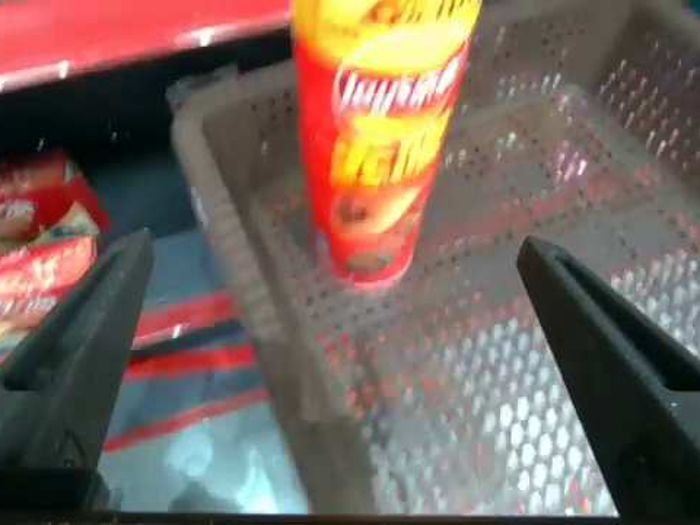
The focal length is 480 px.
1. does the camera sit more than 450 millimetres from the spot at (350, 337)
Answer yes or no.
no
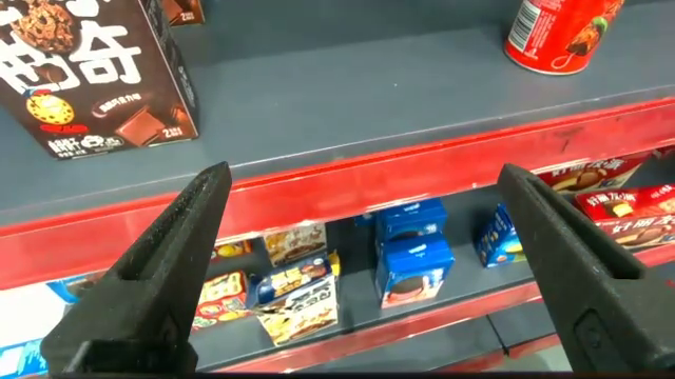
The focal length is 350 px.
2. does the camera sit more than 300 millimetres from the spot at (441, 282)
Answer yes or no.
yes
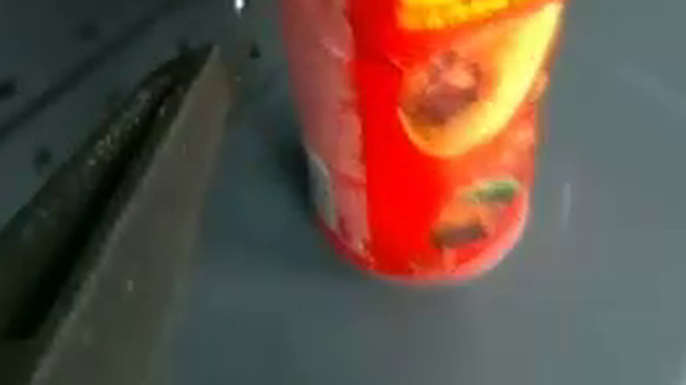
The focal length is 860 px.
3. does the camera sit more than 140 millimetres from the spot at (147, 45)
Answer yes or no.
yes
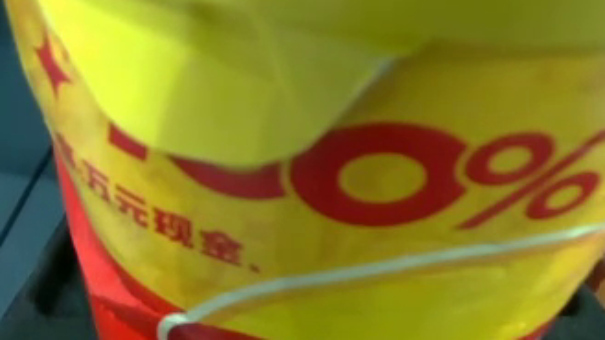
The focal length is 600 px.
4. does the camera sit more than 570 millimetres from the spot at (22, 120)
Answer yes or no.
no
